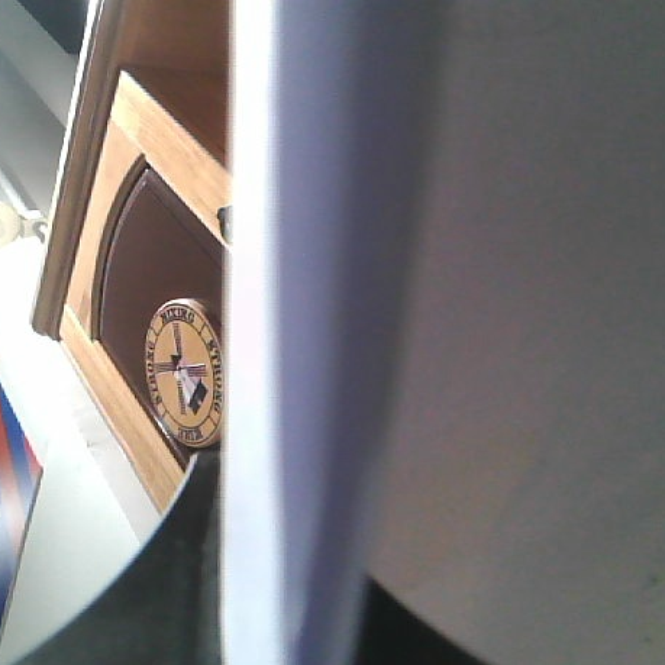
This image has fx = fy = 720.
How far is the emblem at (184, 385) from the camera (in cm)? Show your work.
Real span ~ 15.6 cm
Edge pixels: (176, 299), (190, 446)
Apparent span = sqrt((190 - 176)**2 + (446 - 299)**2) = 148 px
Depth = focal length * real span / apparent span = 720 * 15.6 / 148 = 75.9 cm
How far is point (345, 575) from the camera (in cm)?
8.0
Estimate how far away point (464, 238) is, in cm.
33.8
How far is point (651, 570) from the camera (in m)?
0.354
